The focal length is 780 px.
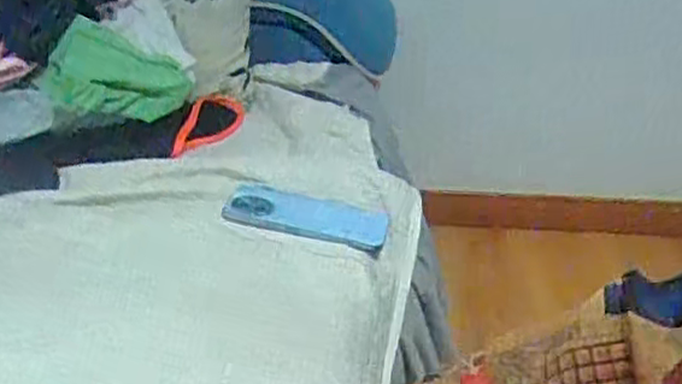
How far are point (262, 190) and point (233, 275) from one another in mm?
131

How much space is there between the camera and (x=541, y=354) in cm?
37.9

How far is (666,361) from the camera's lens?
0.338 metres

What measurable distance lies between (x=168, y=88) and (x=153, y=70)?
2.9 cm

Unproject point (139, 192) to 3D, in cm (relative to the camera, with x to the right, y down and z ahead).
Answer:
(-21.4, -0.1, 82.8)

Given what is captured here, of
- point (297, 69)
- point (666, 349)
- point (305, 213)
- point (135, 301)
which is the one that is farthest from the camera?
point (297, 69)

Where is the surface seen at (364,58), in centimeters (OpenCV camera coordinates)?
(4.8, -27.4, 158.3)

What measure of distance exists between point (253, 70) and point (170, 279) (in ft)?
1.420

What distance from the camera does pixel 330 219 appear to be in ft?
2.638

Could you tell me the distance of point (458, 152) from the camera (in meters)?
1.225

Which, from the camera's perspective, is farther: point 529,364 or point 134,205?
point 134,205

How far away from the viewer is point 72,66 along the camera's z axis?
0.877 m

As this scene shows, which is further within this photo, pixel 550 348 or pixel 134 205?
pixel 134 205

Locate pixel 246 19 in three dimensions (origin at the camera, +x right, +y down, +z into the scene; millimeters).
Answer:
(-132, -241, 1077)

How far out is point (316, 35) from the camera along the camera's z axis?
3.693ft

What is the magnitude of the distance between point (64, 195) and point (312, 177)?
265mm

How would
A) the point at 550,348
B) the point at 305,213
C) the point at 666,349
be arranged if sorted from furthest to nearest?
the point at 305,213 > the point at 550,348 > the point at 666,349

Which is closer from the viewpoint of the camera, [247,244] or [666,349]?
[666,349]

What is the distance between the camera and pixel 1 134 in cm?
86.9

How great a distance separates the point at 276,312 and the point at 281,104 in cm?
36.8

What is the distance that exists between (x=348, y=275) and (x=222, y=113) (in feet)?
1.136

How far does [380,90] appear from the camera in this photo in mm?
1157

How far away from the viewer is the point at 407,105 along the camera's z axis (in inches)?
46.50
